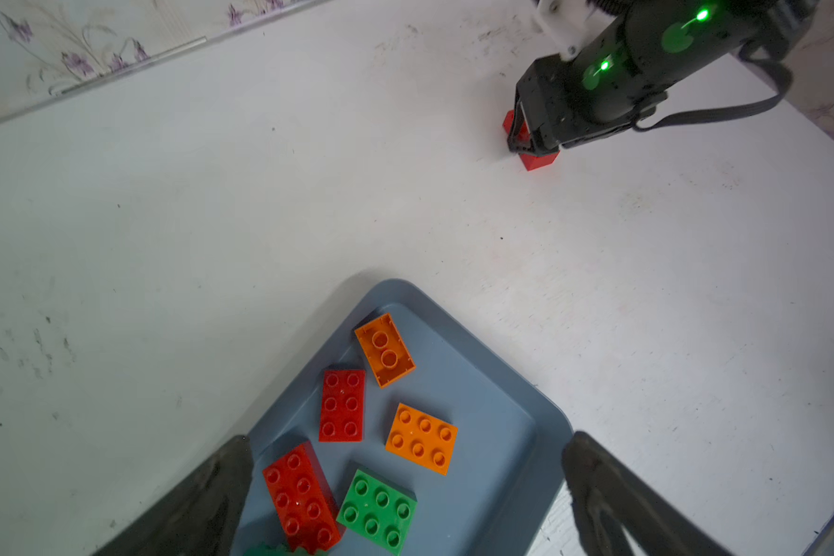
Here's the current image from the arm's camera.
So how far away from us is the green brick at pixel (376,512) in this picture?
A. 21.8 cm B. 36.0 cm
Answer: A
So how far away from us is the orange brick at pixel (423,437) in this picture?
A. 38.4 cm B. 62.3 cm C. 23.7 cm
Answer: C
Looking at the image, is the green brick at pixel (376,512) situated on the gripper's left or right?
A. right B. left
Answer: B
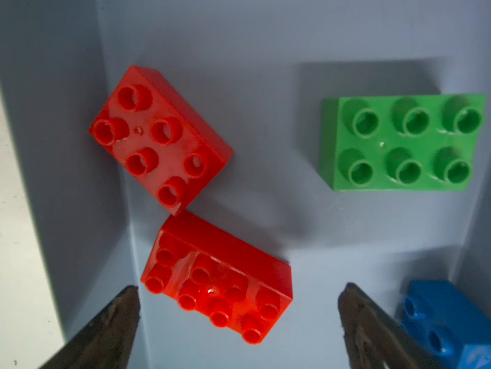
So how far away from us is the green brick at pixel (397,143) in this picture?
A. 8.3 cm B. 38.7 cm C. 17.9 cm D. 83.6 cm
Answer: A
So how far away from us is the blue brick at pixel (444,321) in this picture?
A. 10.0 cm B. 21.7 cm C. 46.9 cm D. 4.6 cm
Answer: A
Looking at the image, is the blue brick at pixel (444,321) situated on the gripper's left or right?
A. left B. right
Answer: B
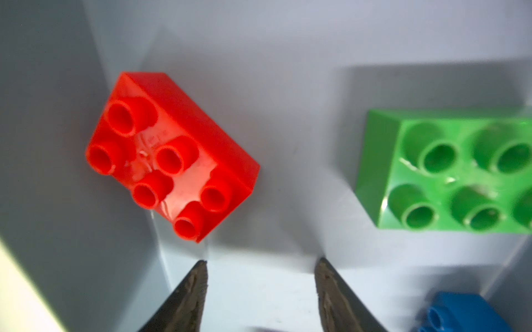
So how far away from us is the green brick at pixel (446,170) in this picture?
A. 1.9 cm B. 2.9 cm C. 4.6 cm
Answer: C
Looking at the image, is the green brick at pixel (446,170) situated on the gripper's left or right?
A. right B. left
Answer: A
